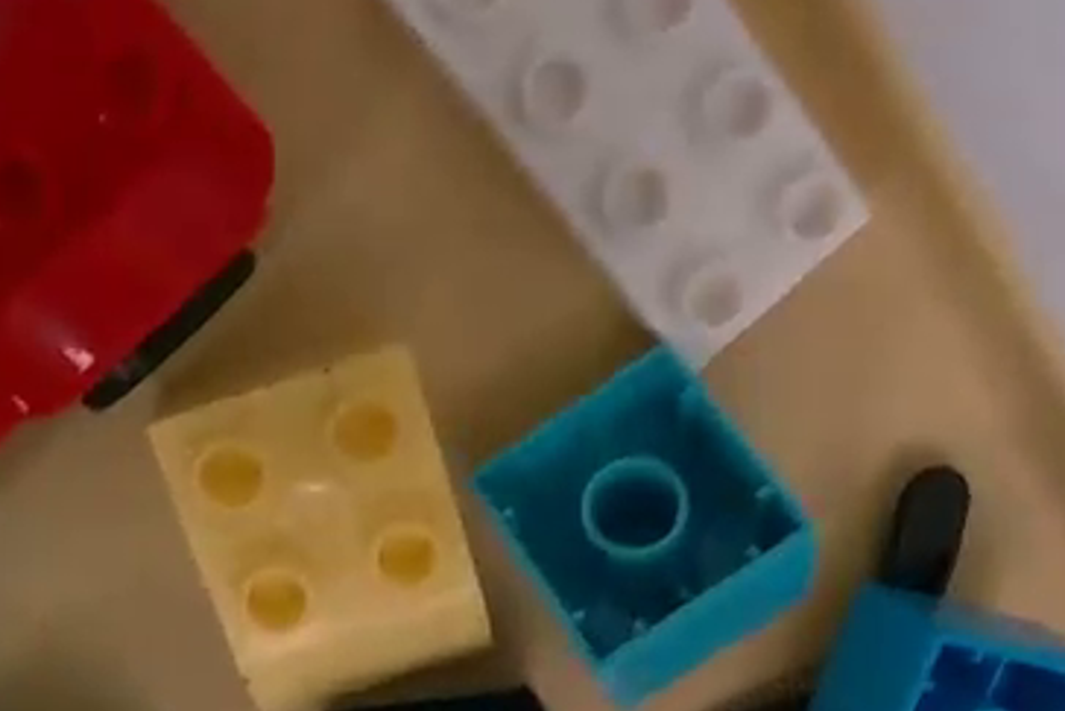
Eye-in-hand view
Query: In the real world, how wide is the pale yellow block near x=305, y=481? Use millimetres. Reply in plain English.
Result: The pale yellow block near x=305, y=481: about 32 mm.
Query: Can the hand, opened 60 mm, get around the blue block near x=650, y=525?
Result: yes
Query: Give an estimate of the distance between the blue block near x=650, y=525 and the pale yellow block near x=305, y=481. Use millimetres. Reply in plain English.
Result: approx 45 mm
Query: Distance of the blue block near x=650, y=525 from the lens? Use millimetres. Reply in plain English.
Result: Somewhere near 150 mm.
